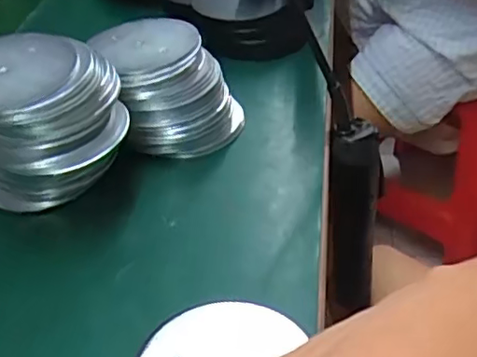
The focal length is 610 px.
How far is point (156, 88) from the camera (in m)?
0.456
